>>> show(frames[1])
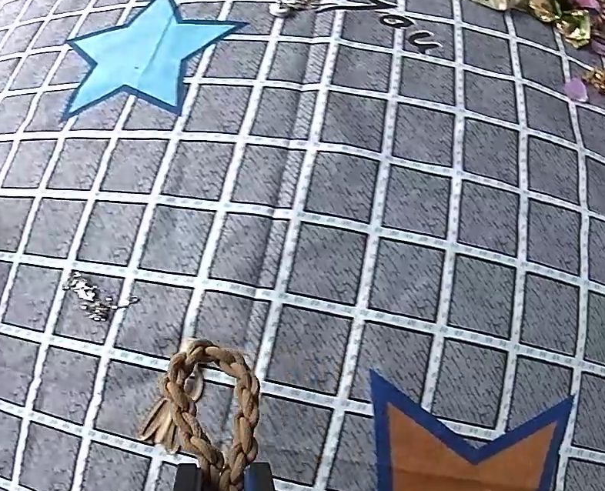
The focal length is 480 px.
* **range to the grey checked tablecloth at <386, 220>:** 238 millimetres
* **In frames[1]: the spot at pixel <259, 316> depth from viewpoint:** 219 millimetres
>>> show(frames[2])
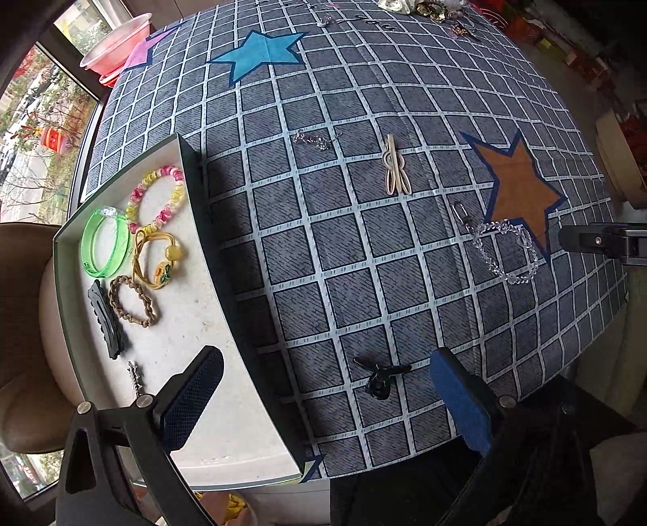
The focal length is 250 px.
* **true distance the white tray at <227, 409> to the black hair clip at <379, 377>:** 124 millimetres
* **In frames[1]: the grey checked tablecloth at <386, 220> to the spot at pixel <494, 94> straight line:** 119 millimetres
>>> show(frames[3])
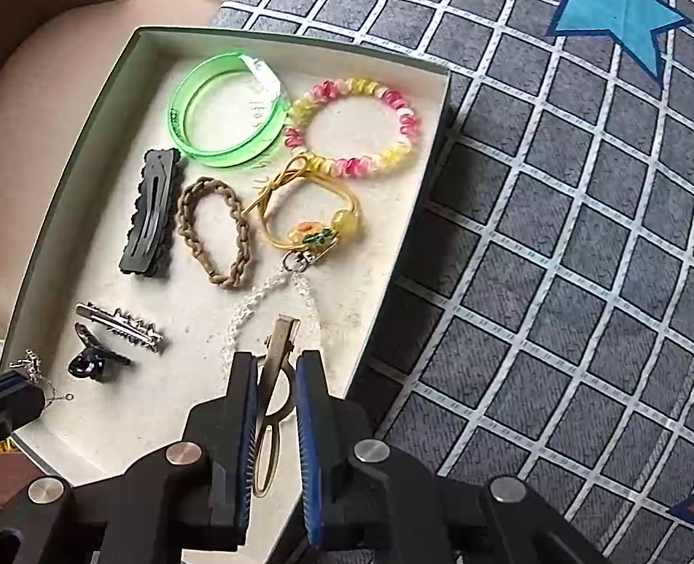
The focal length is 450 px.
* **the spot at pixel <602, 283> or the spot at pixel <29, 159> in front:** the spot at pixel <602, 283>
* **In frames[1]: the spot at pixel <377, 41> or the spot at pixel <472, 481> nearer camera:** the spot at pixel <472, 481>
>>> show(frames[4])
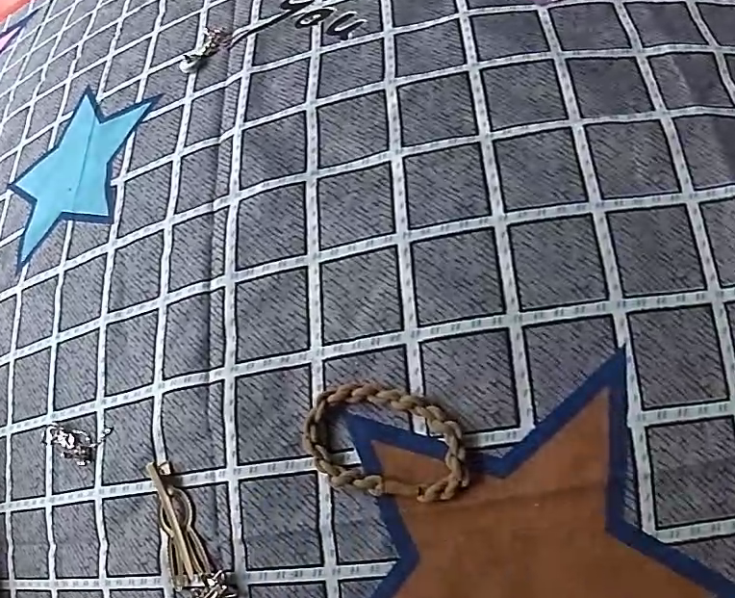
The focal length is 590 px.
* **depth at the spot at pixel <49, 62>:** 412 millimetres
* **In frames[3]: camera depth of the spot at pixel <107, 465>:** 239 millimetres
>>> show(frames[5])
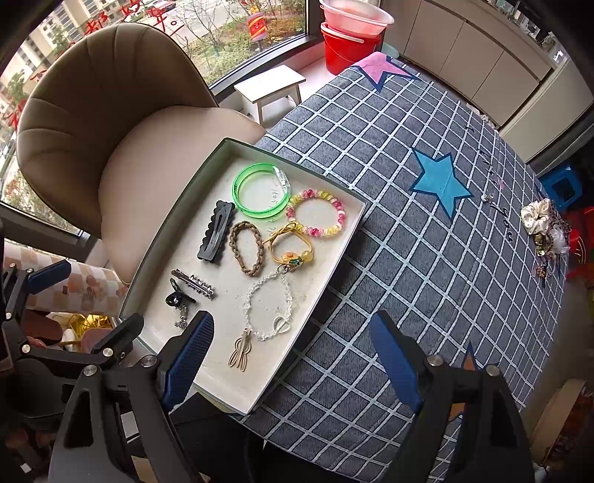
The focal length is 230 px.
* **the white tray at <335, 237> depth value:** 278 millimetres
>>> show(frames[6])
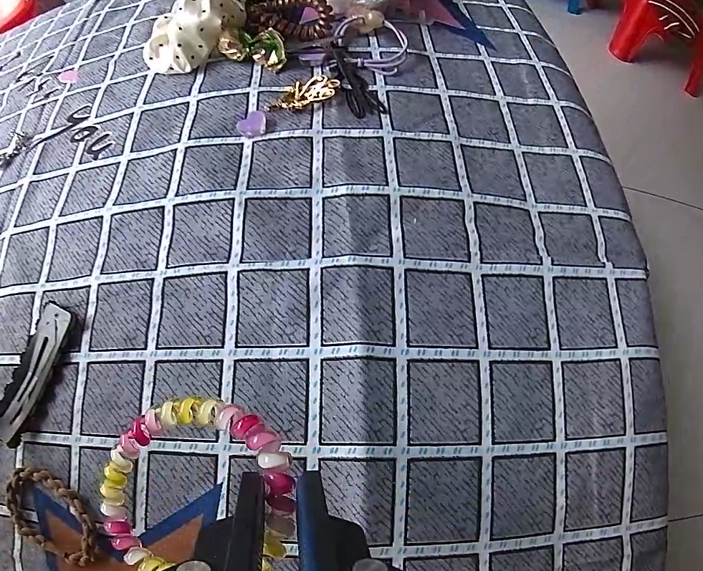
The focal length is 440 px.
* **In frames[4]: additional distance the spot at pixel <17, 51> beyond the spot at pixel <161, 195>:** 155 millimetres
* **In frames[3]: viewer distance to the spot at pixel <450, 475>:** 211 millimetres
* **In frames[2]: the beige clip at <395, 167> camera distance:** 185 millimetres
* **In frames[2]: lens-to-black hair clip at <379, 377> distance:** 160 millimetres
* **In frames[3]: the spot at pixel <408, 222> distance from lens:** 197 millimetres
